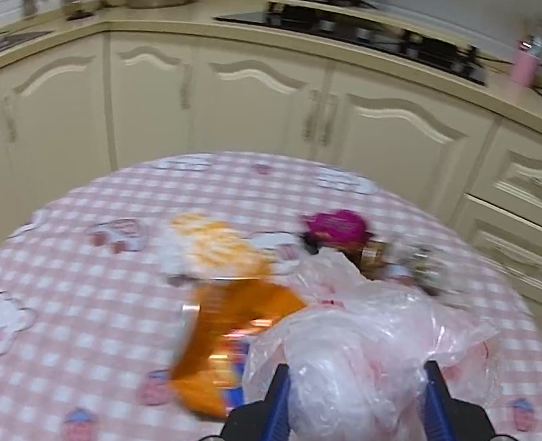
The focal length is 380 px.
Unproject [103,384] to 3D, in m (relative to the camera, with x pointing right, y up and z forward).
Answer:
(-0.124, -0.108, 0.235)

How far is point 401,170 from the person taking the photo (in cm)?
90.4

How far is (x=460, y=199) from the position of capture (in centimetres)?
86.0

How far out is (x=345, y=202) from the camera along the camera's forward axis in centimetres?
43.1

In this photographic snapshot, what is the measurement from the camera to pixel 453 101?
754 mm

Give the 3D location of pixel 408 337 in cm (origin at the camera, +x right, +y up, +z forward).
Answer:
(4.1, -3.5, 10.7)

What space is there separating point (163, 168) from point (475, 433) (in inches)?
17.76

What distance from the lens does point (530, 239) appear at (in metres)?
0.805

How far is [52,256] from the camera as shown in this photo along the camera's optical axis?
333 millimetres

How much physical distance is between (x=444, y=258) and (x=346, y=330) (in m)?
0.298

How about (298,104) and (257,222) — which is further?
(298,104)

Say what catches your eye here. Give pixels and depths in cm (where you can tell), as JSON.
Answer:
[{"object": "crumpled clear plastic bag", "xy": [358, 390]}, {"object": "orange can", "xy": [228, 347], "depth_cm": 24.3}, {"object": "magenta wrapper", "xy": [336, 228], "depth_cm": 31.8}]

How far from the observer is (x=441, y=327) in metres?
0.109

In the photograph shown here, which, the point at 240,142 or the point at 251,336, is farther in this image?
the point at 240,142

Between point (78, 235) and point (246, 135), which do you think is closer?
point (78, 235)

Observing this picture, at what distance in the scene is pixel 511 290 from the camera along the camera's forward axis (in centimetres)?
33.6

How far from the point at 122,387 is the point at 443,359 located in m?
0.219

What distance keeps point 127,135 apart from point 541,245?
1356 millimetres
